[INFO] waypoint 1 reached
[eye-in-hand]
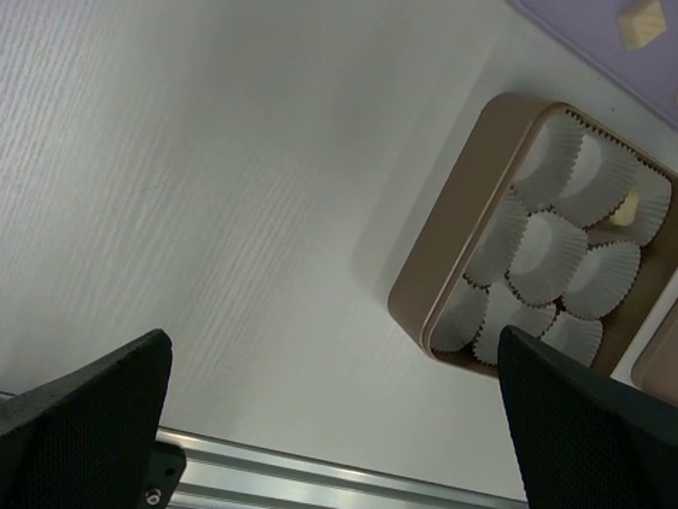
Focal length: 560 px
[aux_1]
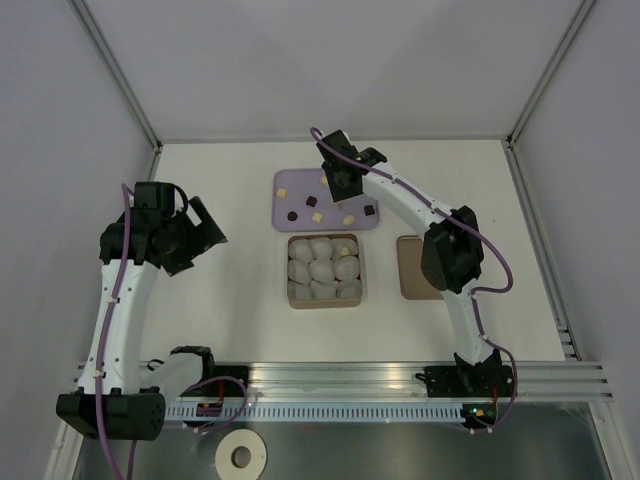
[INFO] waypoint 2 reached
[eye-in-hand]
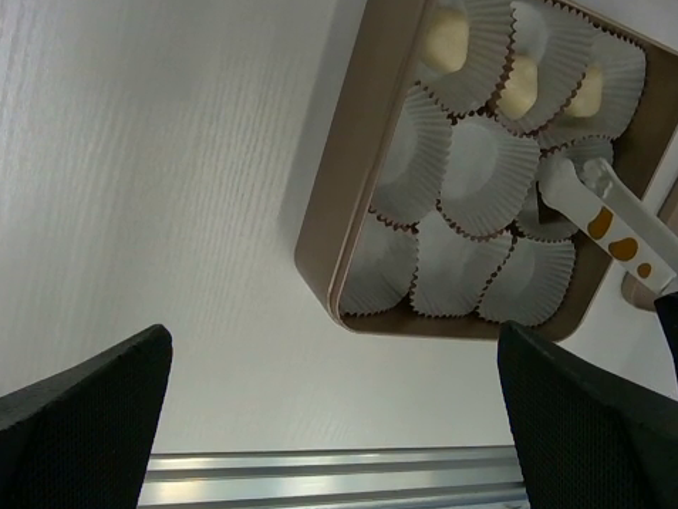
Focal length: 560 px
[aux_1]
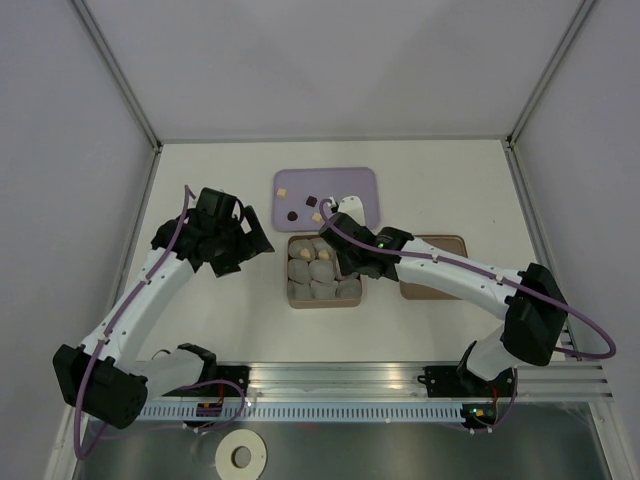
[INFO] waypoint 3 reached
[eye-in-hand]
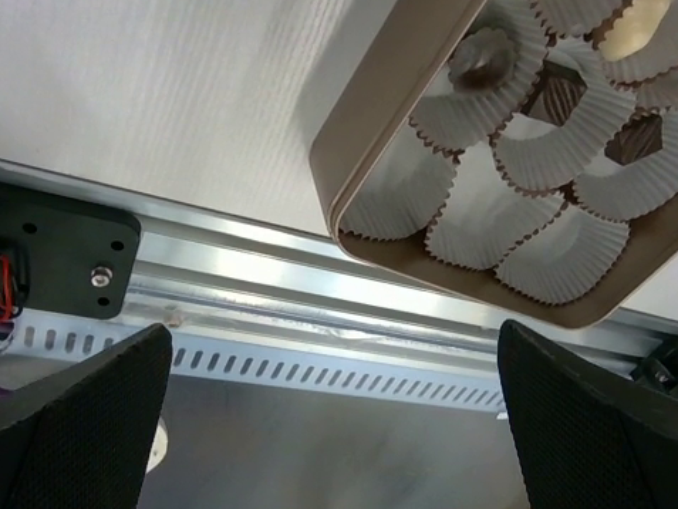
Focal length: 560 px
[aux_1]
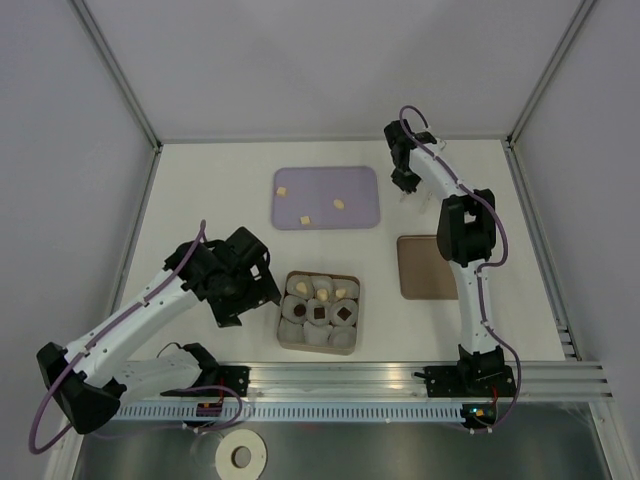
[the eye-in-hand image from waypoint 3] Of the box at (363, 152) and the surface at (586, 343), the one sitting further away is the surface at (586, 343).
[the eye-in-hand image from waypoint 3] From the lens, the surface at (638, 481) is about 7.9 cm away.
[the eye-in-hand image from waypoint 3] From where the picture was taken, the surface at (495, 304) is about 28.9 cm away.
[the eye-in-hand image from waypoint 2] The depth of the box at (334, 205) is 28.6 cm.
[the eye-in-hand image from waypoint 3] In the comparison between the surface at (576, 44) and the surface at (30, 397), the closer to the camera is the surface at (30, 397).
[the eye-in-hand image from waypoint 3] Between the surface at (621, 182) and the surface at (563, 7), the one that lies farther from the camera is the surface at (621, 182).
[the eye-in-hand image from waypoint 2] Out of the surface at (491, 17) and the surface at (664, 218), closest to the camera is the surface at (491, 17).
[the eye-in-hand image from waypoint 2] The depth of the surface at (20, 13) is 22.6 cm.
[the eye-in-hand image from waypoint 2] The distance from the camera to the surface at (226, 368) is 34.0 cm.
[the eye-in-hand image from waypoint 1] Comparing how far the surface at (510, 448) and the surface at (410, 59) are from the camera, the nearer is the surface at (410, 59).
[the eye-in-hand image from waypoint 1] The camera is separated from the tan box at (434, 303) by 36.2 cm.
